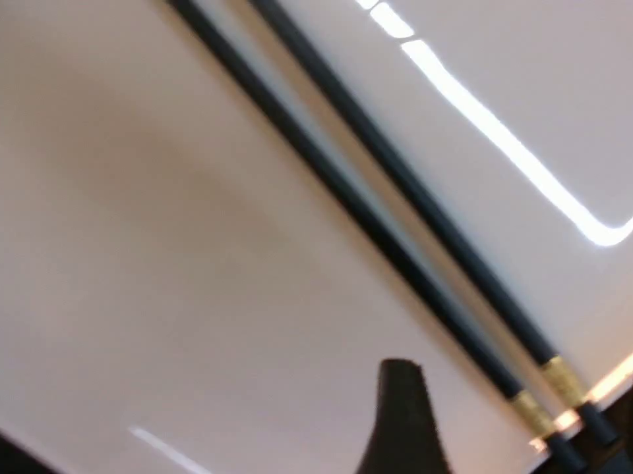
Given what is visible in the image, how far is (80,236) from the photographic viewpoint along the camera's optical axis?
172mm

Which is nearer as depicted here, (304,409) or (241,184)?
(241,184)

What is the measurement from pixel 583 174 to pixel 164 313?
0.443 ft

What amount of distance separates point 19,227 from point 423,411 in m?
0.130

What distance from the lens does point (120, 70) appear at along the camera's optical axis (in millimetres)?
162

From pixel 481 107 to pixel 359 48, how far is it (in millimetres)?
40

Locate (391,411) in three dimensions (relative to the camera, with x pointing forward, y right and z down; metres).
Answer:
(0.092, 0.012, 0.027)

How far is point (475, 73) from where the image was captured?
0.173m

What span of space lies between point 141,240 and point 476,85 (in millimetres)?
107

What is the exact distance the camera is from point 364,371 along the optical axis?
196 mm

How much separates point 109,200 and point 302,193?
0.056 m

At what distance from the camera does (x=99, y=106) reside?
16.3 cm

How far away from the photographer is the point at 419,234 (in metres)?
0.185

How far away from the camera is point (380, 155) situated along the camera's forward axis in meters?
0.175

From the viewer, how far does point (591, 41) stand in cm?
17.4

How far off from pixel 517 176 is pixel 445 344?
0.059 m

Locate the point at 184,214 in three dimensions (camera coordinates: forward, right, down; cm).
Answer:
(17.4, -3.8, -0.7)

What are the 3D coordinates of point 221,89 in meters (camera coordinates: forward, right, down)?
(0.166, -0.026, -0.041)

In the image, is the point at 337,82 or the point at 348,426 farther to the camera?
the point at 348,426

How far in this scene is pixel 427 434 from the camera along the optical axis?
0.288ft

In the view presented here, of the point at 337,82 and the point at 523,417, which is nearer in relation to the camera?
the point at 337,82
